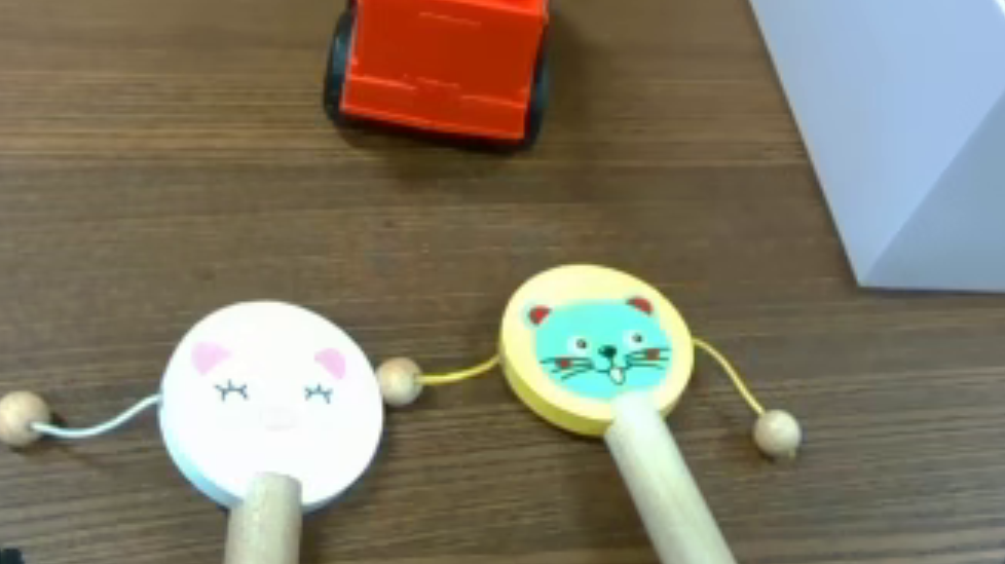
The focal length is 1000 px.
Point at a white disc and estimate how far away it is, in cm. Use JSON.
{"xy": [269, 380], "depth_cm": 22.3}
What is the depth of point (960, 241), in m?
0.28
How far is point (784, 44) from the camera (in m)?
0.35
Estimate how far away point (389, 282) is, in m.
0.27
